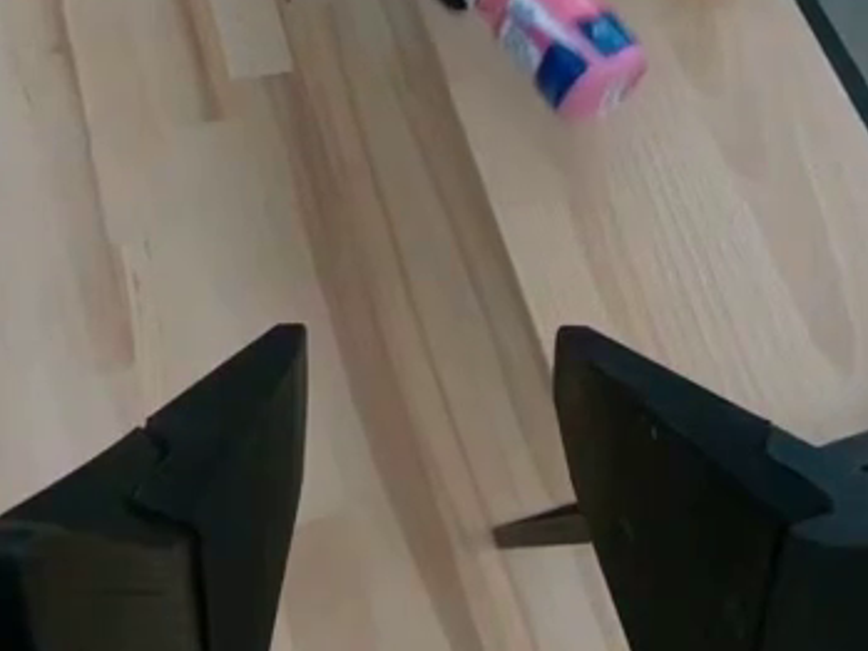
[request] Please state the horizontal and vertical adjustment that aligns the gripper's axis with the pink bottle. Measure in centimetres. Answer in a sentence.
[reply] The horizontal and vertical correction to target the pink bottle is 6.0 centimetres right and 1.5 centimetres up.
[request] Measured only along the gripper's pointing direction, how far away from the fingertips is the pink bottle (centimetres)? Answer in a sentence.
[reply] In the pointing direction, the distance still to close between the jaws and the pink bottle is 19.5 centimetres.
